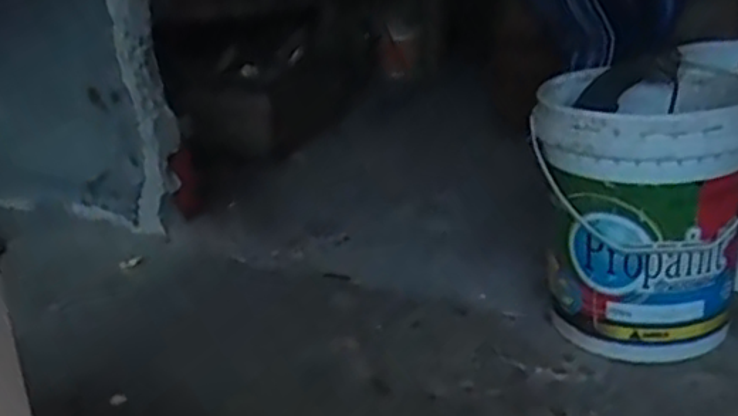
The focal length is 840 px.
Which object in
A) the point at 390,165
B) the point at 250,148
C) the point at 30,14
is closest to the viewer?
the point at 30,14

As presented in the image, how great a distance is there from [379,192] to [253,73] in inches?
21.44

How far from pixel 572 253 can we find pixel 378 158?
0.78m

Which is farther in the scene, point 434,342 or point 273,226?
point 273,226

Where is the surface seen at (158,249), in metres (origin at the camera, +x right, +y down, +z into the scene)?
(-0.396, 0.077, 1.601)

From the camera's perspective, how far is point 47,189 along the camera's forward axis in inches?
69.99

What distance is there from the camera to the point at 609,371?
1178 mm

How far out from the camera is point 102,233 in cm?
176.1

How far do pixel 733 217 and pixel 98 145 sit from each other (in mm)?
1168

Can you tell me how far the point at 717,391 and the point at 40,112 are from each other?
134.4cm

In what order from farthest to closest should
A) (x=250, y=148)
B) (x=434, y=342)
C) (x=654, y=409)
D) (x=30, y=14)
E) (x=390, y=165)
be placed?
(x=250, y=148)
(x=390, y=165)
(x=30, y=14)
(x=434, y=342)
(x=654, y=409)

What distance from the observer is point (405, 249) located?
158.9 cm

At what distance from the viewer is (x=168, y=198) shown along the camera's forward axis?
168.3 cm

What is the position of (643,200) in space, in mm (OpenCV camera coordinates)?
(359, -9, 1094)

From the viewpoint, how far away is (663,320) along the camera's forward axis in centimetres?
116.5

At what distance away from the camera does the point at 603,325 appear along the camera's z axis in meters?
1.19

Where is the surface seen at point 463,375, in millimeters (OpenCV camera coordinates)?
(131, 233, 1172)

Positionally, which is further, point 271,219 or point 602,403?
point 271,219

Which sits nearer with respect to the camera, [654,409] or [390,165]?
[654,409]

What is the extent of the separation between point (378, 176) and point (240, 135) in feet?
1.64

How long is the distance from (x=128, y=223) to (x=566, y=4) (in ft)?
3.37

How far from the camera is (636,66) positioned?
1.25 m

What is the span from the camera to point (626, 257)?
3.688 ft
